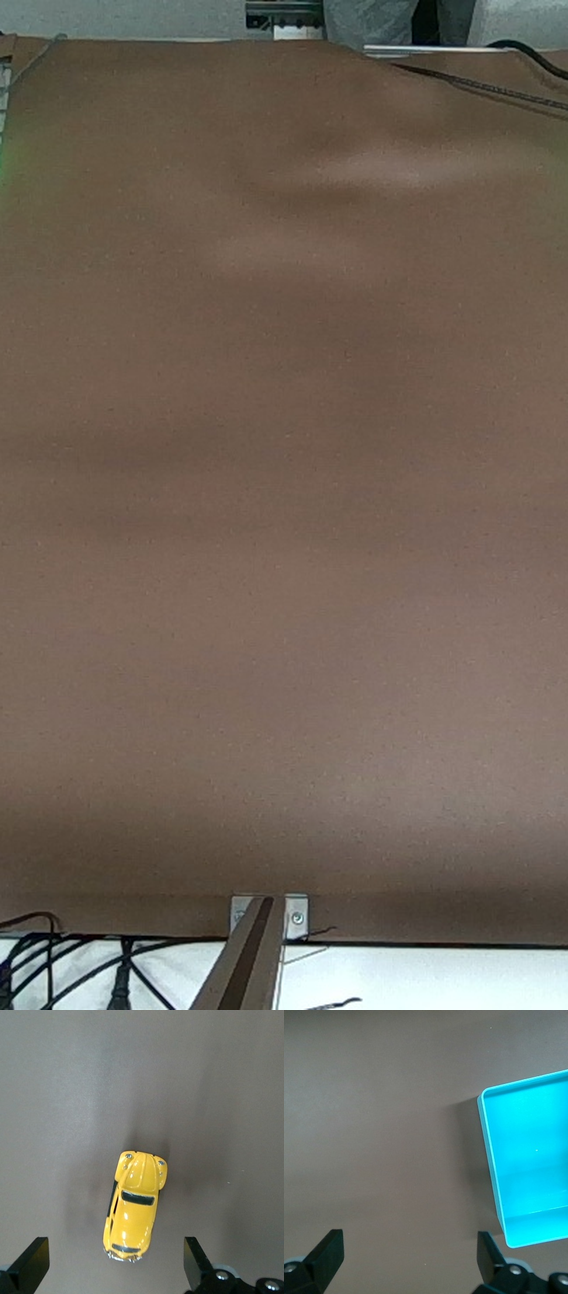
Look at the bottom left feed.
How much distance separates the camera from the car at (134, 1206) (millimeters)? 199 millimeters
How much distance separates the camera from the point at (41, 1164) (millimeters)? 220 millimeters
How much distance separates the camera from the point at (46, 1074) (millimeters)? 210 millimeters
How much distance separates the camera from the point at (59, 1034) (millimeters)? 206 millimeters
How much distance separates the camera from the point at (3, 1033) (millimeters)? 203 millimeters
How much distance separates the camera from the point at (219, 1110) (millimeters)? 226 millimeters
